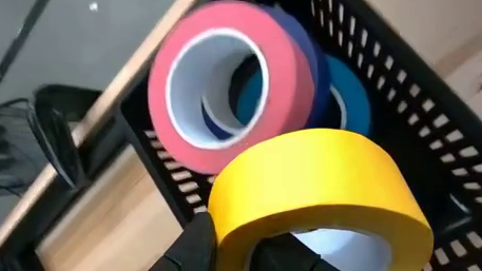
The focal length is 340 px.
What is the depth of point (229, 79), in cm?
16.4
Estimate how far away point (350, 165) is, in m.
0.08
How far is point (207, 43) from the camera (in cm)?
12.5
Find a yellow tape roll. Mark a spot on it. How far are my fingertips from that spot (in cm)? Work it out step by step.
Where the fingertips would meet: at (231, 236), depth: about 11.0 cm
Yellow tape roll: at (315, 179), depth: about 7.7 cm
Forward = object depth - fingertip depth = 7.7 - 11.0 = -3.3 cm
Right of the fingertips: about 1.6 cm
Down from the fingertips: about -1.8 cm
Total distance = sqrt(forward^2 + right^2 + down^2) = sqrt((-3.3)^2 + 1.6^2 + (-1.8)^2) = 4.1 cm
